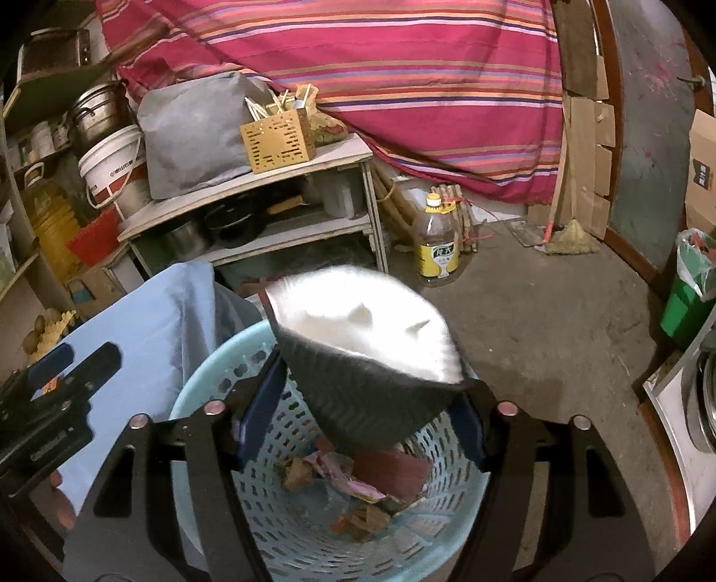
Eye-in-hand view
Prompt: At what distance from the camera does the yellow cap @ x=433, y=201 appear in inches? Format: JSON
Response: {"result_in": 33.9}

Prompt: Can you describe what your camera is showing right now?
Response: A dark, ribbed item with a fluffy white inside is held over a light blue basket containing scraps, in a cluttered room with shelves of pots, an oil bottle and a broom.

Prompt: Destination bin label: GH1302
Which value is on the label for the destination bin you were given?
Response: The destination bin label is GH1302.

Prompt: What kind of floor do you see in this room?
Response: It is a bare, grey floor that looks like concrete.

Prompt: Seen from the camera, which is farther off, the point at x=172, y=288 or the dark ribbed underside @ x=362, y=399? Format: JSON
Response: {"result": "point at x=172, y=288"}

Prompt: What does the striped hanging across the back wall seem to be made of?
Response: It seems to be made of woven fabric.

